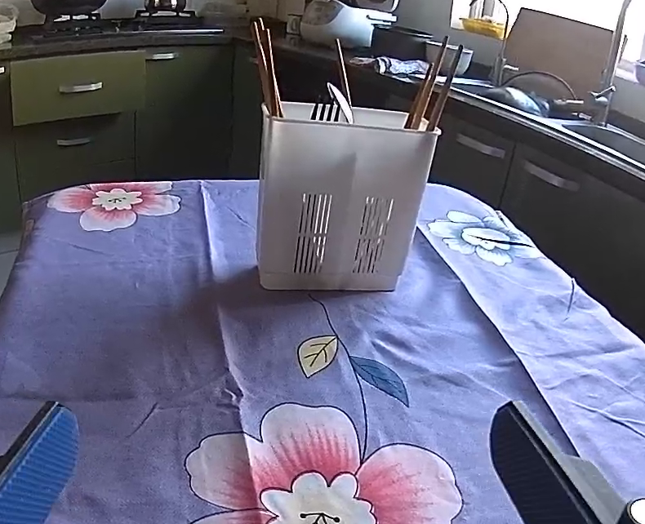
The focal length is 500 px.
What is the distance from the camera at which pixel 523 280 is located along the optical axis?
1.748 feet

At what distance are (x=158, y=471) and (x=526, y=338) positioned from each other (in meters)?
0.335

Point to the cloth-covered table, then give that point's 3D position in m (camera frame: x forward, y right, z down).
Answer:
(141,339), at (0.366, -0.138, 0.059)

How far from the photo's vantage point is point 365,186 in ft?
1.342

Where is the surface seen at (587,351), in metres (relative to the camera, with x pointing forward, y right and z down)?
(0.431, 0.256, 0.084)

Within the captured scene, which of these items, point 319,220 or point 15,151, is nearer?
point 319,220

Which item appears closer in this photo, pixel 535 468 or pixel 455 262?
pixel 535 468

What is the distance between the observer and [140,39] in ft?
5.224

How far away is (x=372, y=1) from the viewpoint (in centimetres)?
174.3

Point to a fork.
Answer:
[325,110]

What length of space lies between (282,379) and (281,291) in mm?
114

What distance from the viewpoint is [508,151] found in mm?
978

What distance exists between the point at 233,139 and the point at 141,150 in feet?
1.256

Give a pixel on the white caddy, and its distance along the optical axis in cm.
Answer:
(343,204), 41.5 cm

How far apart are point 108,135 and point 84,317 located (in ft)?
5.089

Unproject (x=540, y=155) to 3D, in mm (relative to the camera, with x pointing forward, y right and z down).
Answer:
(917, 434, -210)

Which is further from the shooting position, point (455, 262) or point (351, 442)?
point (455, 262)

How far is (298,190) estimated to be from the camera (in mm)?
402

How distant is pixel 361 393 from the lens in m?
0.351

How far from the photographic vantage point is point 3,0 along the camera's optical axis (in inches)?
63.58
